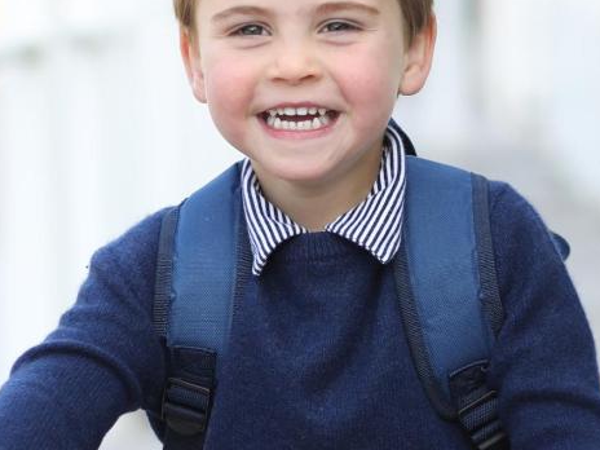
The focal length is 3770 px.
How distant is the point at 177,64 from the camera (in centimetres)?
1230

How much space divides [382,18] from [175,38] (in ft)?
27.4

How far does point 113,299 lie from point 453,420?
0.36 metres

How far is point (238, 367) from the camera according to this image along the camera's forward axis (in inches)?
145

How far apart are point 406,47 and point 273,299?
334mm

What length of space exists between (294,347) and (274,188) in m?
0.23

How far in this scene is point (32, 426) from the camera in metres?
3.51

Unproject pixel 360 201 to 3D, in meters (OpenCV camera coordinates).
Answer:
(0.06, -0.02, 3.90)

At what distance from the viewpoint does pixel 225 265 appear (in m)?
3.77

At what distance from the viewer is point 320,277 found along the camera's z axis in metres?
3.76

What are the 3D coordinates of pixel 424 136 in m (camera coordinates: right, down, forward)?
(0.95, -0.67, 28.63)

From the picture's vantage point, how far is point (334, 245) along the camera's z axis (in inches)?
148

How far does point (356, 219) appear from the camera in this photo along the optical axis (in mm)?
3761

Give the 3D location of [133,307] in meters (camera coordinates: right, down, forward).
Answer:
(-0.16, 0.08, 3.69)

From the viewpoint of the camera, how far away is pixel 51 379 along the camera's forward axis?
11.8 ft

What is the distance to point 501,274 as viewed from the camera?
3706 mm

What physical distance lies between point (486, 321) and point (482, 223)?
0.12 meters

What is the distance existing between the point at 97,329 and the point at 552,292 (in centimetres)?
45
